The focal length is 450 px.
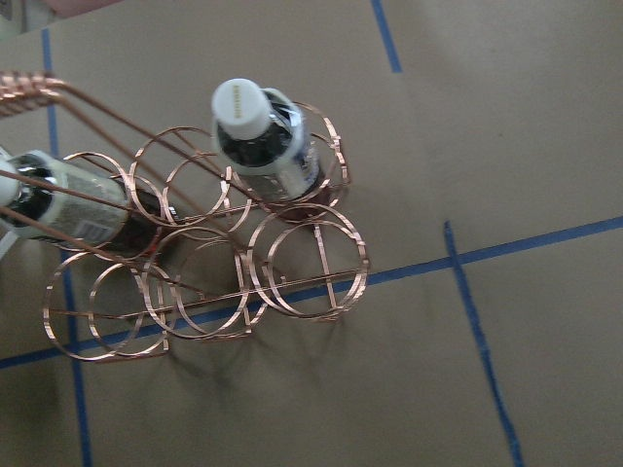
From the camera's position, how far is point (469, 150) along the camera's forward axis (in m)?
0.445

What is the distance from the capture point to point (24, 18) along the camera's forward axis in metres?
0.684

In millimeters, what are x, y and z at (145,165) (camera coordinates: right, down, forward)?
(-180, -76, 489)

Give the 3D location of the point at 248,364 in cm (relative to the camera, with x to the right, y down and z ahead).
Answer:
(-6.1, 12.5, 44.0)

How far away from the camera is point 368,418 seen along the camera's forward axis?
1.351ft

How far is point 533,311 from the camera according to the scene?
0.406 m

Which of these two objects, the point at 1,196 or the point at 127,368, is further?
the point at 127,368

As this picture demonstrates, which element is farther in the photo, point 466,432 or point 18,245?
point 18,245

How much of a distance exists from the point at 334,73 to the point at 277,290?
0.786 feet

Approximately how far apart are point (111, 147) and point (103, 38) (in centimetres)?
14.5

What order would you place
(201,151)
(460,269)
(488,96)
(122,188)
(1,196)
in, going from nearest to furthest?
(1,196) → (122,188) → (460,269) → (488,96) → (201,151)

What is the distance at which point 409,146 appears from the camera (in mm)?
457

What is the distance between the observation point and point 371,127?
1.534ft

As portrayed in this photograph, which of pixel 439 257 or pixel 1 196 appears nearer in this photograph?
pixel 1 196

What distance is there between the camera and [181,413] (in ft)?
1.449

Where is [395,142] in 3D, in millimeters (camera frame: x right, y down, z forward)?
(85, -95, 460)

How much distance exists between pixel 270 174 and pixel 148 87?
0.312 metres

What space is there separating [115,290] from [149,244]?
0.313 ft

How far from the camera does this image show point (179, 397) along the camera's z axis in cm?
44.5

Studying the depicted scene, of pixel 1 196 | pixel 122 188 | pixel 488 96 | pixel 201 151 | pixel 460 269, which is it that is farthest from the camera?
pixel 201 151

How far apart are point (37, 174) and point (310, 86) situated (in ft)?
0.940

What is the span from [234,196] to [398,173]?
0.172 metres

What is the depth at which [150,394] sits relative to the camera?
1.479 feet
